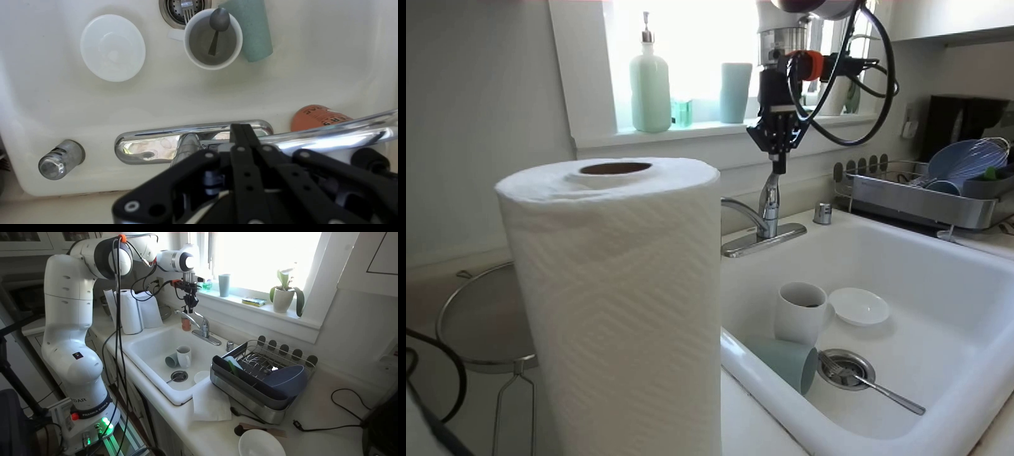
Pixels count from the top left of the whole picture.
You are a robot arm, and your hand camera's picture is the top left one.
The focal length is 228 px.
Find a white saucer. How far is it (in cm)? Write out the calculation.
Position in the image: (113, 48)
Opposite edges: (84, 62), (141, 34)
Apparent size = √((141 − 84)² + (62 − 34)²) = 64 px
Physical size ≈ 13.7 cm
Distance = focal length × physical size / apparent size = 228 × 13.7 / 64 = 48.8 cm
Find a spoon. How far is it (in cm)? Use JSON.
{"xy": [219, 20], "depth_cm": 37.8}
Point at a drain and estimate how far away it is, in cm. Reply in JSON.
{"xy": [170, 17], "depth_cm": 51.1}
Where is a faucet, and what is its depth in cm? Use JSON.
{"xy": [323, 140], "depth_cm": 22.5}
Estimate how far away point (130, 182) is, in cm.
39.2
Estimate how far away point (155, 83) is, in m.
0.53
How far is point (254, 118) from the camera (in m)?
0.36
